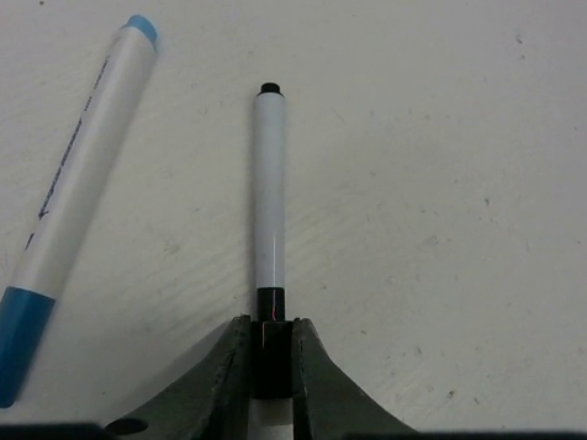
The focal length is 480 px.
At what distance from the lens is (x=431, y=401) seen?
0.537 ft

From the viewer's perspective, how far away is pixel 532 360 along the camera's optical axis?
181mm

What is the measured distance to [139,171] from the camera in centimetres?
15.4

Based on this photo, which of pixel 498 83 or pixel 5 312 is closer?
pixel 5 312

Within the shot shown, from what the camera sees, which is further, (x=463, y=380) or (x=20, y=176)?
(x=463, y=380)

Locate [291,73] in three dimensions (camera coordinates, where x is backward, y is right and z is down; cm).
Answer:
(-18.1, -0.1, -5.4)

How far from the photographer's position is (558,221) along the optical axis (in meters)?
0.20

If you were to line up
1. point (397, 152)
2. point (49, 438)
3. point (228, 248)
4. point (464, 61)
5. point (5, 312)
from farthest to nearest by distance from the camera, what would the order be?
point (464, 61), point (397, 152), point (228, 248), point (5, 312), point (49, 438)

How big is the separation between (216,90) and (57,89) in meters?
0.05

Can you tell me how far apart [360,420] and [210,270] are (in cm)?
8.7

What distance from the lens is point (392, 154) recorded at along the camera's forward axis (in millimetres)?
185

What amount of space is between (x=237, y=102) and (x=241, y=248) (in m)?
0.05

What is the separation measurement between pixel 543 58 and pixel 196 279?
19.0cm

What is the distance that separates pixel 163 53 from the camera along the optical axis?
6.59 inches

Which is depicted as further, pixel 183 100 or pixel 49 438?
pixel 183 100

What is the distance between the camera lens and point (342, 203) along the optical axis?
173 millimetres

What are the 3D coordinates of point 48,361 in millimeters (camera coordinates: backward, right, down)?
(-132, -68, 39)

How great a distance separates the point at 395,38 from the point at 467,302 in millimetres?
110

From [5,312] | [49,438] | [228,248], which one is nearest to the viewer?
[49,438]

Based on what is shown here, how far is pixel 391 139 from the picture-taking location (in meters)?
0.19

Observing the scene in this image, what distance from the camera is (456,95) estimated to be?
0.20 metres

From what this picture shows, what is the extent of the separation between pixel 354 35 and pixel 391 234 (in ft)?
0.27

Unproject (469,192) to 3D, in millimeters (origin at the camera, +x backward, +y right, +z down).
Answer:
(-192, 71, -11)
